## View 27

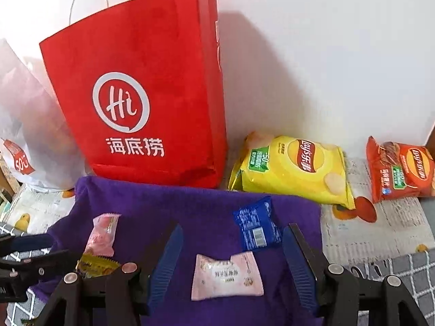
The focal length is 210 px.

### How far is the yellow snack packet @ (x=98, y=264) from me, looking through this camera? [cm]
17.9

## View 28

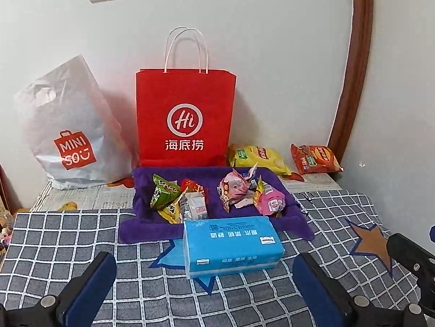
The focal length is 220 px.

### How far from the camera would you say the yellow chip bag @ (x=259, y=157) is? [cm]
63.2

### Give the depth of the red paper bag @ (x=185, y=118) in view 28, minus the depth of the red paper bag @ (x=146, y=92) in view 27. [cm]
30.6

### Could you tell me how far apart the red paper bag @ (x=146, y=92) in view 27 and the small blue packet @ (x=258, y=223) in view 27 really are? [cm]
19.7

